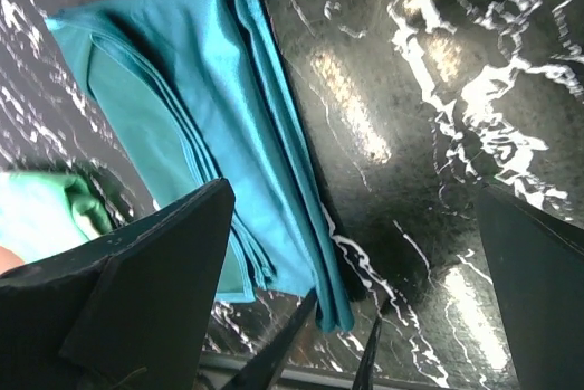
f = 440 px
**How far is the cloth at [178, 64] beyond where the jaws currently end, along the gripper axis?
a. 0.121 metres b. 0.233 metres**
a

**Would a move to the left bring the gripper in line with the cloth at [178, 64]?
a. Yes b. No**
a

